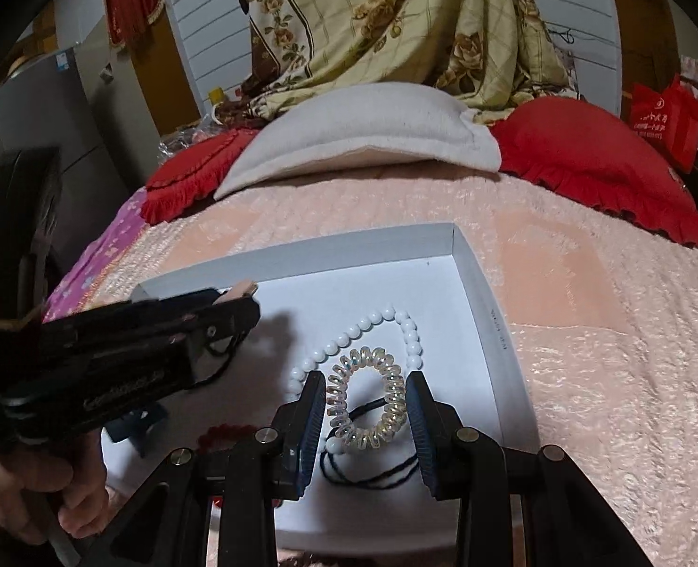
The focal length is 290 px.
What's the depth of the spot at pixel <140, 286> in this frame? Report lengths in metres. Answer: 0.27m
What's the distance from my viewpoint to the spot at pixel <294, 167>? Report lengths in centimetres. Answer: 38cm
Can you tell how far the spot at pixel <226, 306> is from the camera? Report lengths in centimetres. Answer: 14cm
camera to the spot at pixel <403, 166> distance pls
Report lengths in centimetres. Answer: 38cm
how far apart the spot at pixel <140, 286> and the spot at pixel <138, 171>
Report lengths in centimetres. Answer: 170cm
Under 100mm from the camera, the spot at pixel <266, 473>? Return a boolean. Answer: true
